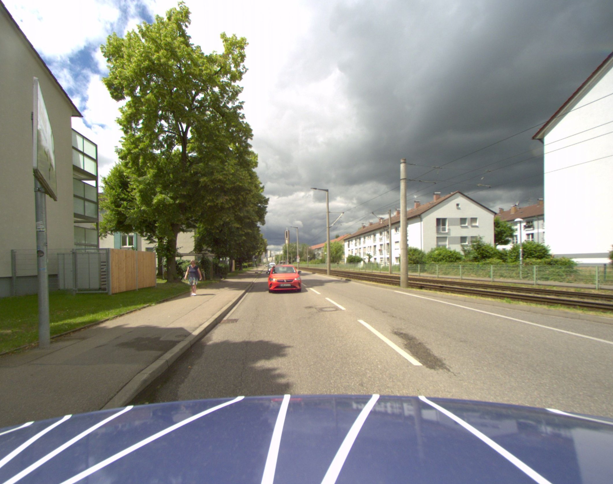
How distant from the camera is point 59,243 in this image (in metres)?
12.0

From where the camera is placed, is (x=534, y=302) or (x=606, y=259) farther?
(x=606, y=259)

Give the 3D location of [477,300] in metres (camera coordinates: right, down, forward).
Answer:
(6.19, 2.19, 9.98)

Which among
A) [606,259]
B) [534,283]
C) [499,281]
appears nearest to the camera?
[534,283]

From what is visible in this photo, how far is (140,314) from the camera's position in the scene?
7761 millimetres

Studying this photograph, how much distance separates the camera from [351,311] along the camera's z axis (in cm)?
840

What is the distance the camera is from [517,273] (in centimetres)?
1929

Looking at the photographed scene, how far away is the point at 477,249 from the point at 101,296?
31142 millimetres

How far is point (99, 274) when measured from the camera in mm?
10966

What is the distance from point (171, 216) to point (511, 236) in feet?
205

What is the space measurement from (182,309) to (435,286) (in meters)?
13.9

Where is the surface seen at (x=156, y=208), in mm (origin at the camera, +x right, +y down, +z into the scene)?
(-9792, -2179, 16606)

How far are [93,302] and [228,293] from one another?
6033 millimetres

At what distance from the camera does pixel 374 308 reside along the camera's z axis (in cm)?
880

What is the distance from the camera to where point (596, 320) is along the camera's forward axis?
6.49 m

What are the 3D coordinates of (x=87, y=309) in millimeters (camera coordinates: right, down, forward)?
(-7051, 2142, 7762)

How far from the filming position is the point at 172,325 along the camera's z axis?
21.0 ft

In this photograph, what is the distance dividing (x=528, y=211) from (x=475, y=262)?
45954mm

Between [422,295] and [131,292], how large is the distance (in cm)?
1304

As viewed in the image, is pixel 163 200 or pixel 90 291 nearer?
pixel 90 291

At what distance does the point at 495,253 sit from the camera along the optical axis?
28.5m

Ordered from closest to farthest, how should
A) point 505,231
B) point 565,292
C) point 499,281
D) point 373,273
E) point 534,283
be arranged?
point 565,292
point 534,283
point 499,281
point 373,273
point 505,231

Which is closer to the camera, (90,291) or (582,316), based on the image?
(582,316)
